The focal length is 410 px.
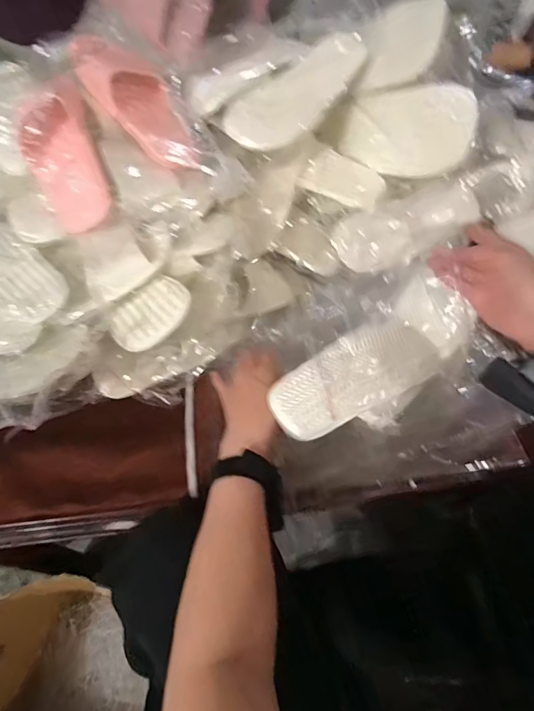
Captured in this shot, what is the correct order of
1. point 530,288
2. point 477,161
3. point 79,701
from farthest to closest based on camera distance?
point 79,701, point 477,161, point 530,288

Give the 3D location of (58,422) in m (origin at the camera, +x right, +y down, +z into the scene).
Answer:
(-0.284, 0.091, 0.557)

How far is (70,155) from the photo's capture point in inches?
20.74

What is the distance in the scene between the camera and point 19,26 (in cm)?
81.5

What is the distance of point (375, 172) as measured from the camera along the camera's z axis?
64.9 centimetres

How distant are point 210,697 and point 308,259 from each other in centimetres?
54.9

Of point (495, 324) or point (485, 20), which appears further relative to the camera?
point (485, 20)

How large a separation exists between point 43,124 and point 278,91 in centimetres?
33.0

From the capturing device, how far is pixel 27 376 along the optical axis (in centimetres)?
44.9

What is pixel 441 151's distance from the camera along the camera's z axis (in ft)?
1.896

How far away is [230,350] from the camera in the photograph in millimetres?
563

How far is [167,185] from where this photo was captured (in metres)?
0.568

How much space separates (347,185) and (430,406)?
357mm

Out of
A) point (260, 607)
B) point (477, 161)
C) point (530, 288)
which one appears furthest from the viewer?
point (477, 161)

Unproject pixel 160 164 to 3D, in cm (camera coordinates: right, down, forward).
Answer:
(-14.6, -26.1, 56.3)

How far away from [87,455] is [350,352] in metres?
0.371

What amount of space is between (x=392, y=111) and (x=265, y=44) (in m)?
0.226

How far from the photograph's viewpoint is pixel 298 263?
659 mm

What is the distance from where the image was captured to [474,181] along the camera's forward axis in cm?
68.6

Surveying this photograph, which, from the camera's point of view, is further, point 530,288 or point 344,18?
point 344,18

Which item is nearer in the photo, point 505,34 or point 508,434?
point 508,434

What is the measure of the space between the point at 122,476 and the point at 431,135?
0.622 metres

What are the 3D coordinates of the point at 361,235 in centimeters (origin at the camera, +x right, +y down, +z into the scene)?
(14.4, -18.3, 63.7)
